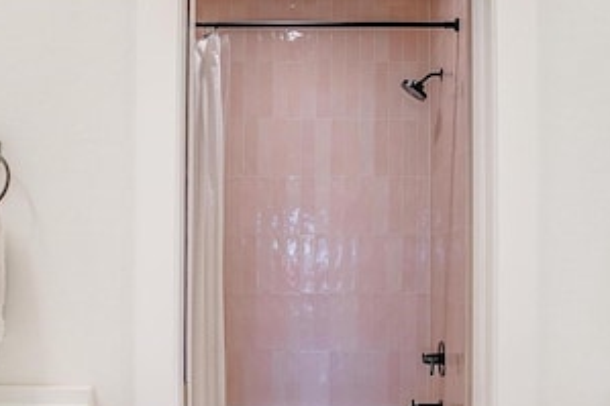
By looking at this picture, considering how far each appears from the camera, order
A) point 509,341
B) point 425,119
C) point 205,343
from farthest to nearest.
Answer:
point 425,119
point 205,343
point 509,341

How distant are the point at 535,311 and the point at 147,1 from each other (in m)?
1.18

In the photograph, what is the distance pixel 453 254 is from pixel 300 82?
3.89 ft

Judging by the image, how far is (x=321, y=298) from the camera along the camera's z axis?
3234 mm

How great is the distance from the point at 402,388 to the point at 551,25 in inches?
82.4

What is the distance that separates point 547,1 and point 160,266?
1129 mm

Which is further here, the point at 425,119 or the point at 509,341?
the point at 425,119

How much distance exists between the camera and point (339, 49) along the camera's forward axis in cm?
330

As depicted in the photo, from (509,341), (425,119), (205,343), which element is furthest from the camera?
(425,119)

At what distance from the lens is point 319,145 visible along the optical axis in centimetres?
327

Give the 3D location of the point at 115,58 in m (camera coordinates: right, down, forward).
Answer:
(-0.45, -0.35, 1.62)

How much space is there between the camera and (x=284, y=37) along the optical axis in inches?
131

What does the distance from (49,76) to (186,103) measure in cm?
33

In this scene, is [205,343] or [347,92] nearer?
[205,343]

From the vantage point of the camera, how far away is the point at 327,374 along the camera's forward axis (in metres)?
3.20

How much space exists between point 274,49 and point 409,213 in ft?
3.46

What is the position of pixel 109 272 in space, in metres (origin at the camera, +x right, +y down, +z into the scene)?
(-0.47, 0.17, 1.58)

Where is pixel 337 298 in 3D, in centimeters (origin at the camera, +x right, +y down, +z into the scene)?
(17, 49, 323)

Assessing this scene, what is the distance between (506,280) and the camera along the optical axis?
1.52 meters

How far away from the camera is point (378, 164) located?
325 centimetres

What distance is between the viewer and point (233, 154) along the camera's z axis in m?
3.30

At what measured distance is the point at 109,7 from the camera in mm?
1630

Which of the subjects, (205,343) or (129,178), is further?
(205,343)
